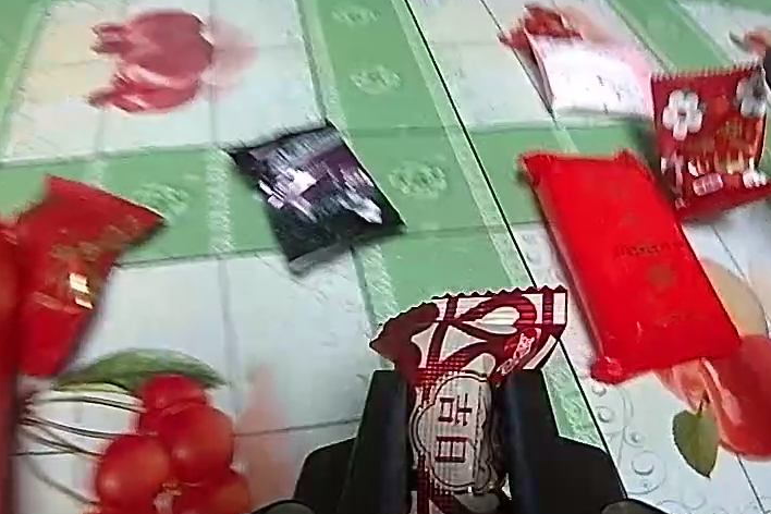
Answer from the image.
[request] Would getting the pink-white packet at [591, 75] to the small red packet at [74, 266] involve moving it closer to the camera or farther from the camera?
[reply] closer
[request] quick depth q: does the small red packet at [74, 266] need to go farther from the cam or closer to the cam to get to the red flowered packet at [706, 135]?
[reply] farther
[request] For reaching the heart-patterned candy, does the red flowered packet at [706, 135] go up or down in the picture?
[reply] down
